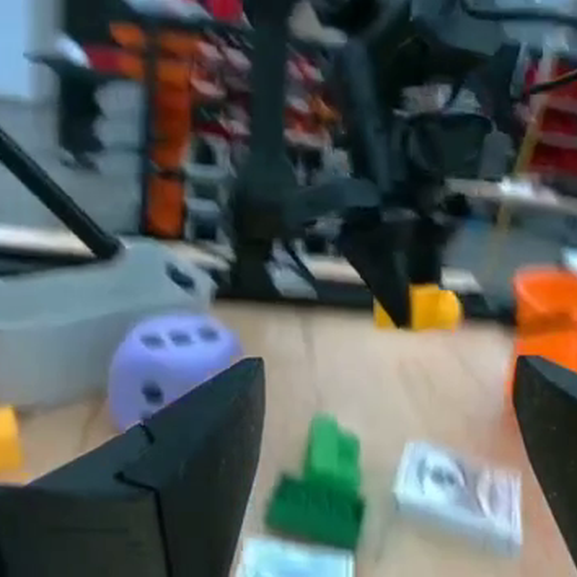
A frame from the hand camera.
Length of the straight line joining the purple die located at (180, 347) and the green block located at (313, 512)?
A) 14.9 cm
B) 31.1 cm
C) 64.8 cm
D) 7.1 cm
A
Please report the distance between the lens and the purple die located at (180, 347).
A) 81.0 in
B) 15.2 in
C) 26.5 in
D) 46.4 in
B
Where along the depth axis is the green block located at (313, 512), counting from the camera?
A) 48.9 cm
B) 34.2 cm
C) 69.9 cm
B
